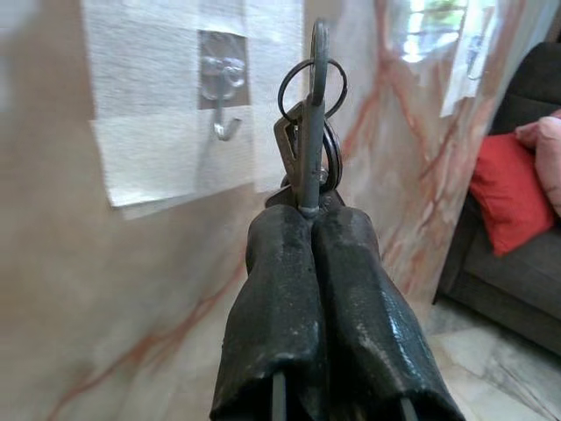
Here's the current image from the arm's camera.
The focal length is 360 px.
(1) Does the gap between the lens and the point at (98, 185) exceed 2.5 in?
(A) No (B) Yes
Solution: B
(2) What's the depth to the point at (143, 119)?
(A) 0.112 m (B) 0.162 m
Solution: A
